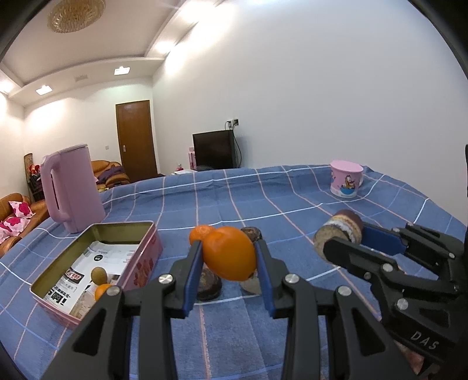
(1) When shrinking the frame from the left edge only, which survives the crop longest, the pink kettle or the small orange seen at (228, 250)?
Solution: The small orange.
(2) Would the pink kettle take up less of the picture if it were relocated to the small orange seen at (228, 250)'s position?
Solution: No.
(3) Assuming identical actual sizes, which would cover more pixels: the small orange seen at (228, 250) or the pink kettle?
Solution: The small orange.
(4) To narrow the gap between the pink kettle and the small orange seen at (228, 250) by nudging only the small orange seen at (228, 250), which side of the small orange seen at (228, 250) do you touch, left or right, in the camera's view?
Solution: Right.
